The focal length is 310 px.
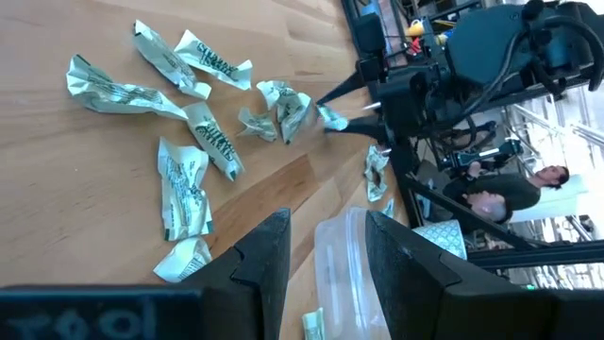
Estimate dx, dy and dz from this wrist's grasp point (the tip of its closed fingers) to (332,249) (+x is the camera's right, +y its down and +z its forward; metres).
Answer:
(0.019, 0.058, 0.200)

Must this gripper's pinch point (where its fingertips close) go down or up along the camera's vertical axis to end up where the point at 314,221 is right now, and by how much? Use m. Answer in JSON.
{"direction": "down", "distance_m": 0.032}

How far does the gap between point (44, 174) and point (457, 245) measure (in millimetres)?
637

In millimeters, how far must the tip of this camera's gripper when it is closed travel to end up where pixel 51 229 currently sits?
116

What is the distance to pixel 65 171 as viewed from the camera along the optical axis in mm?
134

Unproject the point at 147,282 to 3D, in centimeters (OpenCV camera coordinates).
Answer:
(-8.0, 5.6, 15.5)

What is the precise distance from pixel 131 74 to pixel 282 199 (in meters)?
0.155

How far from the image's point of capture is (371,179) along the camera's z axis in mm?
519

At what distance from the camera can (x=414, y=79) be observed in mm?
313

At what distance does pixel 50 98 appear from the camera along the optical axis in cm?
13.5

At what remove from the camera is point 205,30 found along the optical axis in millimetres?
240

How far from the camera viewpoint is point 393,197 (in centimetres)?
64.1

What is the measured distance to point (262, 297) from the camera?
0.065 m

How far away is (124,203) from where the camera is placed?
0.153m

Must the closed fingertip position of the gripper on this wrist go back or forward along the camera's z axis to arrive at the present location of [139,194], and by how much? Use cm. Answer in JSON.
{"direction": "forward", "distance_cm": 5.2}

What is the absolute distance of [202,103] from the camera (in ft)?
0.692

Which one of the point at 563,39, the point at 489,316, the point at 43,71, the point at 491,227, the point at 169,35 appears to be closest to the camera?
the point at 489,316

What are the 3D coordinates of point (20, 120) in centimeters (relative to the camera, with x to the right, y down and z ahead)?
(-11.7, -2.2, 12.4)

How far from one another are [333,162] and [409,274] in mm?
334

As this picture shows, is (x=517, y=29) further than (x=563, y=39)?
No

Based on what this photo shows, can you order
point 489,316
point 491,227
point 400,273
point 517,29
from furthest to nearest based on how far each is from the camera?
point 491,227 > point 517,29 > point 400,273 > point 489,316

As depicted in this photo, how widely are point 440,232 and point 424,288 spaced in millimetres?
611

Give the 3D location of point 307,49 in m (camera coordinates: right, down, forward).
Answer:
(0.004, -0.169, 0.417)

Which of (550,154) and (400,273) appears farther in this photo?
(550,154)

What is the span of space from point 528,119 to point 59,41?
4432 millimetres

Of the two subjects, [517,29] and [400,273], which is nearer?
[400,273]

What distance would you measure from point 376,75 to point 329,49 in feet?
0.603
